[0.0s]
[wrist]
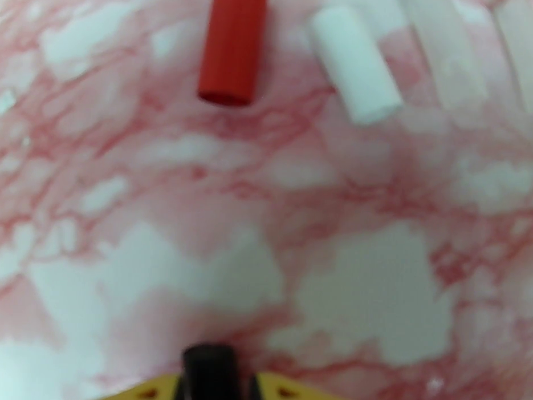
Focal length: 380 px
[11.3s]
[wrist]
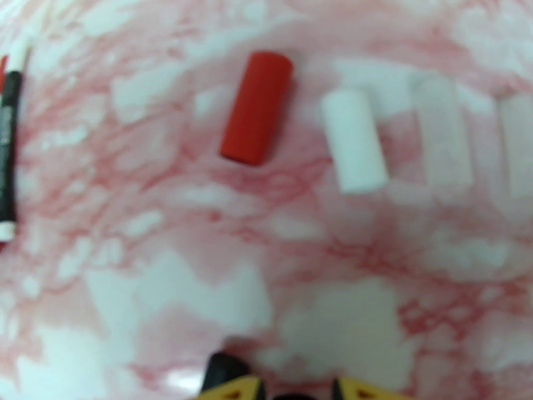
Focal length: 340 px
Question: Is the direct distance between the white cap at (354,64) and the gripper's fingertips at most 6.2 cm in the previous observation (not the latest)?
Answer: No

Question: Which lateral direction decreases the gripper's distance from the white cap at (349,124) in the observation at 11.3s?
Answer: Right

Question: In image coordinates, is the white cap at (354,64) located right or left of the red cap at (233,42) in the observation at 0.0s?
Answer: Right

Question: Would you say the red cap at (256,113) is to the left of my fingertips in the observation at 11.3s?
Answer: Yes

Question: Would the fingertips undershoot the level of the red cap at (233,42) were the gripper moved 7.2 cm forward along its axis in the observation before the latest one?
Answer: No

